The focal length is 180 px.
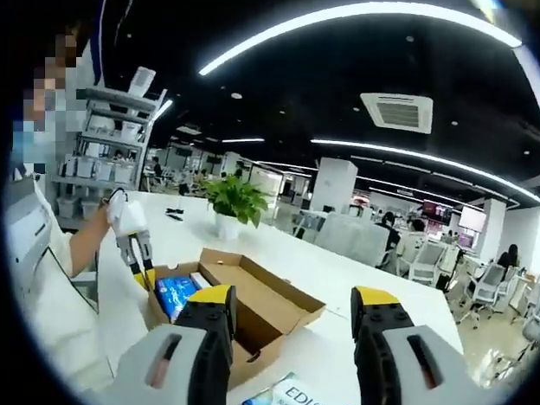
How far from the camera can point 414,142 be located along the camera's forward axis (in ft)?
7.812

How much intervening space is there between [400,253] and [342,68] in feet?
8.381

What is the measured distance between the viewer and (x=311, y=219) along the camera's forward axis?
455.9cm

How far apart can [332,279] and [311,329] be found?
364 millimetres

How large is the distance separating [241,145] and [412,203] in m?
5.087

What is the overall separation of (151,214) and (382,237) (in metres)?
1.450

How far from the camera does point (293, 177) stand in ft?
16.443

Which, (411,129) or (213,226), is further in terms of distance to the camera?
(411,129)

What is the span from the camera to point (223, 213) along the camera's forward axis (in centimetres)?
90.1

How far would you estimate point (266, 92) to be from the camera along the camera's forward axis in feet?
8.985

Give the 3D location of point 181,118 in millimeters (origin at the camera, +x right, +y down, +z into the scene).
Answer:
(-2581, -2391, 4374)

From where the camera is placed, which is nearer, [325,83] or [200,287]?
[200,287]

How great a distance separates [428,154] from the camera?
2.471 meters

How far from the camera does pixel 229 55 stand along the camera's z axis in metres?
1.717

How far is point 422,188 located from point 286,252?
4.934m

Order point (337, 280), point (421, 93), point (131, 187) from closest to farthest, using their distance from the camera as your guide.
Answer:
point (337, 280) < point (421, 93) < point (131, 187)

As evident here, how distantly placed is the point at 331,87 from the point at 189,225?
245.6cm

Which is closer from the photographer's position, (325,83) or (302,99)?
(325,83)

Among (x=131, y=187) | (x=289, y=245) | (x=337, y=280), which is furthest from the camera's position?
(x=131, y=187)

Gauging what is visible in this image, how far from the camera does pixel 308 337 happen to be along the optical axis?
0.338m

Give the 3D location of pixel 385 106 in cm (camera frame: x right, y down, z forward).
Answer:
(145.0, -125.5, 176.4)

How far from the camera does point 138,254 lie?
1.636ft

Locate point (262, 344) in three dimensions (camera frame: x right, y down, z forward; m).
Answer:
(-0.021, 0.271, 0.271)
